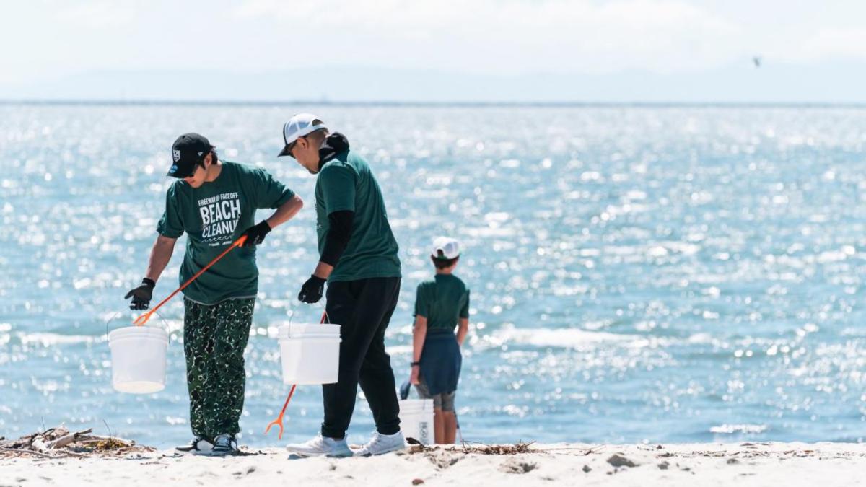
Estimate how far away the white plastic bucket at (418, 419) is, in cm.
1775.0
